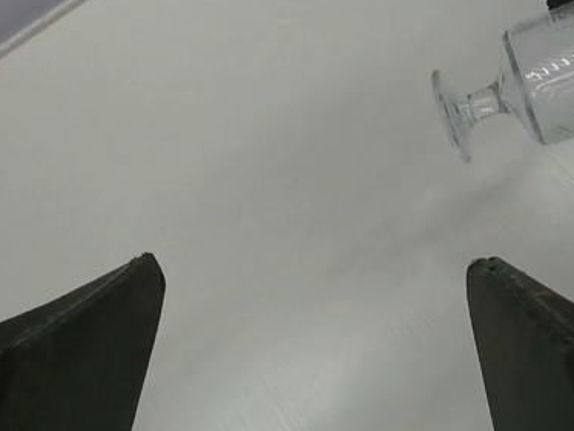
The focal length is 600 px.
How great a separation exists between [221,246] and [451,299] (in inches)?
7.54

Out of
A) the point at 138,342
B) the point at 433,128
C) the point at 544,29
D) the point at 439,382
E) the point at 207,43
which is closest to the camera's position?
the point at 138,342

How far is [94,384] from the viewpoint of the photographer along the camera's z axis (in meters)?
0.116

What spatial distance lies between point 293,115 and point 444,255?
17.8 cm

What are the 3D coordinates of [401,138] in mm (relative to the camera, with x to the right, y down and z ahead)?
(98, -66, 506)

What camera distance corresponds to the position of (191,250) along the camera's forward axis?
0.510 metres

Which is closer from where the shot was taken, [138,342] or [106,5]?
[138,342]

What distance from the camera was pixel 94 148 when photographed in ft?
1.818

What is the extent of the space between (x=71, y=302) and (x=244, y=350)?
374mm

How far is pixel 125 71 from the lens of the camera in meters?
0.573

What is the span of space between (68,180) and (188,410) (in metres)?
0.230

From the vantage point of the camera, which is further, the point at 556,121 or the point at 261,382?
the point at 261,382

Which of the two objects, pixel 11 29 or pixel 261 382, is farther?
pixel 11 29

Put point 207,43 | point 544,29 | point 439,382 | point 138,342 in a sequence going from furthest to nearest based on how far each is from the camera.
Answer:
1. point 207,43
2. point 439,382
3. point 544,29
4. point 138,342

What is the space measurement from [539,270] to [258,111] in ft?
0.893

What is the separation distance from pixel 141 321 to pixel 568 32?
24.6 centimetres

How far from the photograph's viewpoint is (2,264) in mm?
536

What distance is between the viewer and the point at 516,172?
1.575 ft

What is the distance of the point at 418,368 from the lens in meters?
0.450

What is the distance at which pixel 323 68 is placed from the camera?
53.9cm

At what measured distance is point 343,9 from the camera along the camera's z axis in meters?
0.553

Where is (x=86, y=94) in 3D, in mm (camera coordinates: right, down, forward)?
(-187, -114, 573)

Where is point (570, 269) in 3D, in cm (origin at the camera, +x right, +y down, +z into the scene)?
(21.9, 4.2, 45.1)
